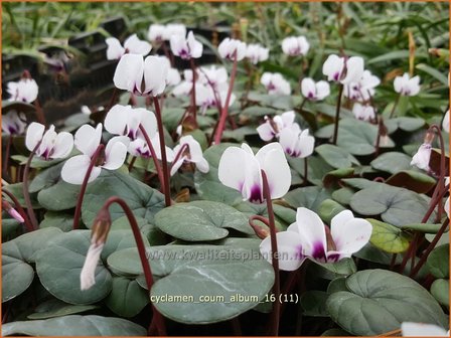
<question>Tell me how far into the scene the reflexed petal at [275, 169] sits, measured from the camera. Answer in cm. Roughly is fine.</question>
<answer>23 centimeters</answer>
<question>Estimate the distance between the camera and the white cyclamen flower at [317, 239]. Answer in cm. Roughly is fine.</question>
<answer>23 centimeters</answer>
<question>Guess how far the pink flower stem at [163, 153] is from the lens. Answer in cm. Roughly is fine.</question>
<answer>27 centimeters</answer>
